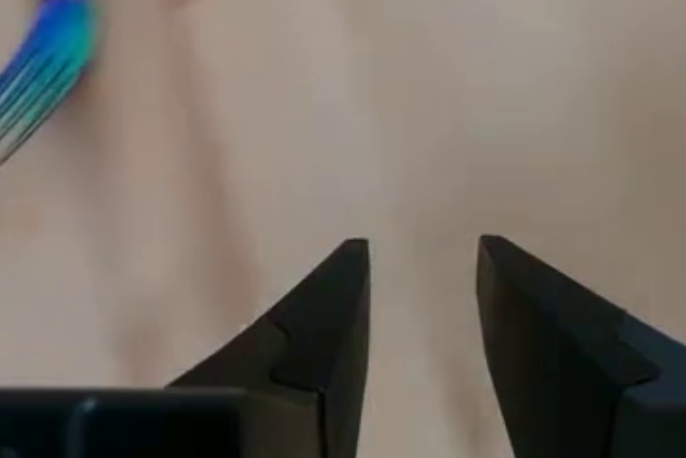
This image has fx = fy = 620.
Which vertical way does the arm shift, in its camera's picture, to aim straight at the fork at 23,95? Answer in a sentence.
That's a move up.
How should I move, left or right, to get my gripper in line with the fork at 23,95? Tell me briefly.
From what I can see, left.
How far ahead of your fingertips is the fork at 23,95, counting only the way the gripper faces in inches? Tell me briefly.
About 2.9 inches.
